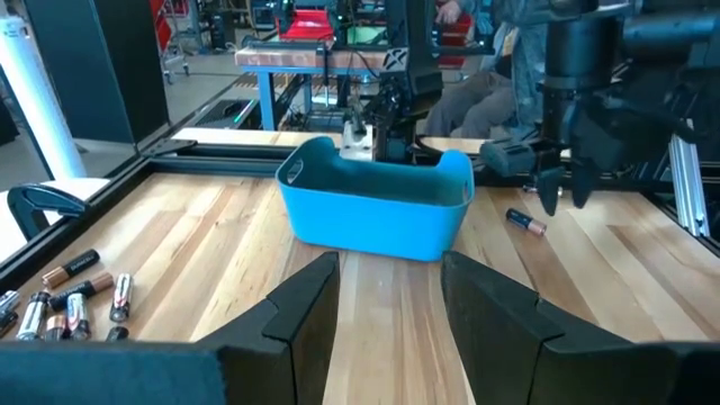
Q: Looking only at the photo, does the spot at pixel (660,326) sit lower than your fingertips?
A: Yes.
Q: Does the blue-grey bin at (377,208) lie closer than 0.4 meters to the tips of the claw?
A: Yes.
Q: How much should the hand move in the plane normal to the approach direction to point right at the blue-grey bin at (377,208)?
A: Right 0.003 meters, down 0.066 meters.
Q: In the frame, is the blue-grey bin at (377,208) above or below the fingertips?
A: Above.
